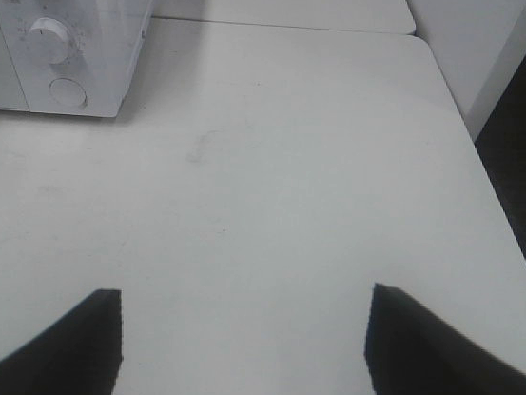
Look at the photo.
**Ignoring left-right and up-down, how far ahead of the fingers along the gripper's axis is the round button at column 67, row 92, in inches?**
15.8 inches

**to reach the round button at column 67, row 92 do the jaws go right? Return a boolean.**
false

